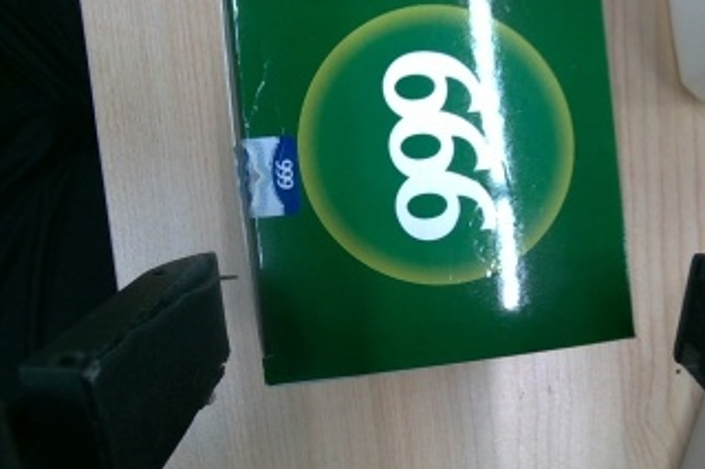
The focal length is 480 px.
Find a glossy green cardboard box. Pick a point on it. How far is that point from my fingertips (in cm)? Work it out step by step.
Where the fingertips would meet: pixel (448, 272), depth ≈ 11.2 cm
Glossy green cardboard box: pixel (430, 179), depth ≈ 9.3 cm
Ahead = object depth - fingertip depth = 9.3 - 11.2 = -1.9 cm
Right of the fingertips ≈ -0.5 cm
Down from the fingertips ≈ -1.9 cm
Total distance = √(ahead² + right² + down²) = √((-1.9)² + (-0.5)² + (-1.9)²) = 2.7 cm
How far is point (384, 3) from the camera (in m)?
0.092
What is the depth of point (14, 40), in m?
0.258
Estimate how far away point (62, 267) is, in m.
0.251
